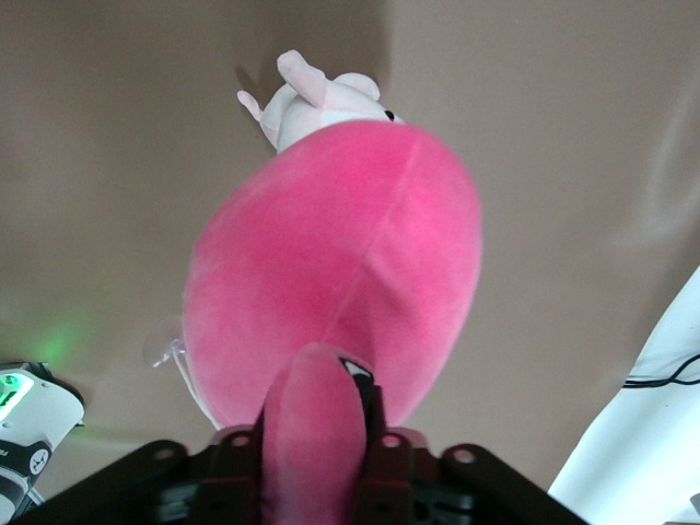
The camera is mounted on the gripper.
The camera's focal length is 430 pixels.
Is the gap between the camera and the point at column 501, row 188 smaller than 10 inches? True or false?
False.
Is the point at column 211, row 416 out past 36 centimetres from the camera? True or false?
False.
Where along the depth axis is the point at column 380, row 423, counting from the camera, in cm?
About 13.1 centimetres.
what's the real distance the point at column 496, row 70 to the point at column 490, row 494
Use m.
About 0.412 metres.
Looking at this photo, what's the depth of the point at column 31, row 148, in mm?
About 460 millimetres.
